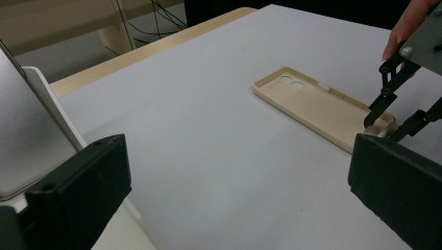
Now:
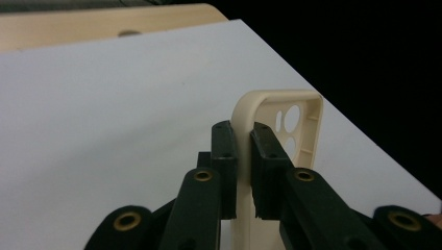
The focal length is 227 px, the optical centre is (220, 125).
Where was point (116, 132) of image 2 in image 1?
[211, 82]
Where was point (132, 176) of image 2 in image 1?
[231, 100]
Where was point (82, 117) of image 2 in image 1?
[187, 80]
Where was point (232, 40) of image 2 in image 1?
[270, 17]
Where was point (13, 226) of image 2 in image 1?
[174, 130]
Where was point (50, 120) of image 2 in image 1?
[170, 85]
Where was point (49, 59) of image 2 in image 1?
[156, 61]
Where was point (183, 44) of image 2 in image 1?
[235, 30]
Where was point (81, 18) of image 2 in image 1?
[163, 41]
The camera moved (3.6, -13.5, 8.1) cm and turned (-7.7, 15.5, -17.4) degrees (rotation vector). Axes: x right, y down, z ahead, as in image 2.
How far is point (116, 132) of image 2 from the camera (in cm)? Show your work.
Match in image 1: (211, 82)
Lens distortion: small
Corrected for the turn = (211, 82) rotated by (7.7, -15.5, 17.4) degrees = (166, 37)
Shift in y = 37 - 132 = -95 px
Pixels from centre = 37 - 125 = -88 px
Depth = (focal length * move down - pixels from centre * move ahead) / shift = (227 * (-13.5) - (-88) * 8.1) / (-95) = (-3064.5 - (-712.8)) / (-95) = -2351.7 / (-95) = 24.8 cm
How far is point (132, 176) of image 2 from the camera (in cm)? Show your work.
Match in image 1: (231, 100)
Lens distortion: small
Corrected for the turn = (231, 100) rotated by (7.7, -15.5, 17.4) degrees = (181, 63)
Shift in y = 63 - 176 = -113 px
Pixels from centre = 63 - 125 = -62 px
Depth = (focal length * move down - pixels from centre * move ahead) / shift = (227 * (-13.5) - (-62) * 8.1) / (-113) = (-3064.5 - (-502.2)) / (-113) = -2562.3 / (-113) = 22.7 cm
